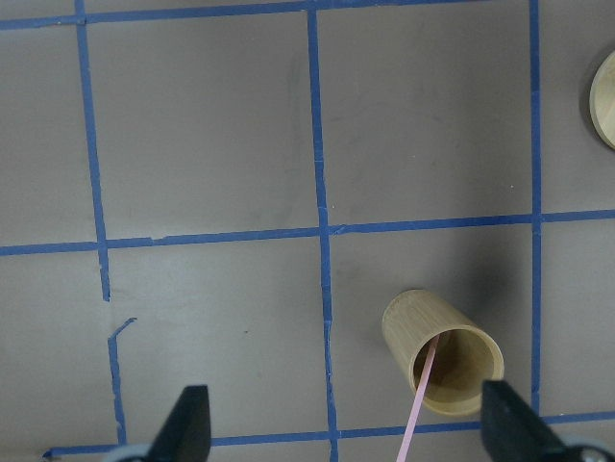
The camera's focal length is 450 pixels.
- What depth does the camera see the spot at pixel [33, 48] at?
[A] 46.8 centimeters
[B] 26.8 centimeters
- A
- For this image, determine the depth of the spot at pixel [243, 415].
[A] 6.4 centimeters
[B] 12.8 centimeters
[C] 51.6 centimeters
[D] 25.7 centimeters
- C
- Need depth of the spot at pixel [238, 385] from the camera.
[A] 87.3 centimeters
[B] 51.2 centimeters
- B
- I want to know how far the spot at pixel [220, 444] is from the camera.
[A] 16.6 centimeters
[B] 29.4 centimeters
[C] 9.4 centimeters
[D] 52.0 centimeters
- D
